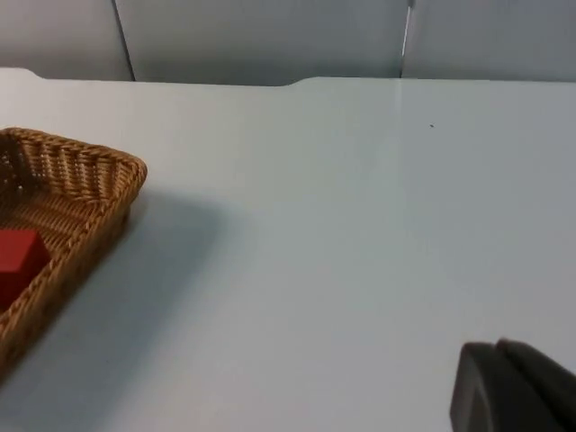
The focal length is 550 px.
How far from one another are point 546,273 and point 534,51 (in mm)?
413

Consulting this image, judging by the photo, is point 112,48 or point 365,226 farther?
point 112,48

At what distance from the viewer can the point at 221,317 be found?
0.49 metres

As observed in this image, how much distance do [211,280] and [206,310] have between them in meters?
0.04

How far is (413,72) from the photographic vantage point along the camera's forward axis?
0.83 m

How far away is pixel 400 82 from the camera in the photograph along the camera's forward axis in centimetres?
77.3

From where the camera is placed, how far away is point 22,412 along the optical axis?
425 mm

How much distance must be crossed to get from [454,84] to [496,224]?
282 mm

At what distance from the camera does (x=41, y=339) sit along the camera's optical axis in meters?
0.47

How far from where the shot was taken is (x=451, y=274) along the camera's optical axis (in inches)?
20.49

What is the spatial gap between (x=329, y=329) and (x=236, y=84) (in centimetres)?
51.6

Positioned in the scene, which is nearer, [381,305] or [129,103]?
[381,305]

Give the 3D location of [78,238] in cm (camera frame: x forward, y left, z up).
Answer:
(47.8, 18.0, -0.6)

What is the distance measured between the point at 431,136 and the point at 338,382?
367mm

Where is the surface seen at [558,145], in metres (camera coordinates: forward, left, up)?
(0.662, -0.324, 0.103)

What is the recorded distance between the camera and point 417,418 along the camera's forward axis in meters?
0.42

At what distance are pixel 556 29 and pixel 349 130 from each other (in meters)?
0.33

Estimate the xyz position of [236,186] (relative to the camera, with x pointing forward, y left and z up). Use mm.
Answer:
(618, 57, 51)

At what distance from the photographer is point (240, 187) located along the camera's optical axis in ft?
2.02

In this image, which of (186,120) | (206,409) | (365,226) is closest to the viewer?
(206,409)

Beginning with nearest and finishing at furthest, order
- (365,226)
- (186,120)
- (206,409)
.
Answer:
(206,409), (365,226), (186,120)

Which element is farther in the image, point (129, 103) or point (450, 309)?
point (129, 103)

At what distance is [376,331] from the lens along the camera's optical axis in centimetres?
47.4
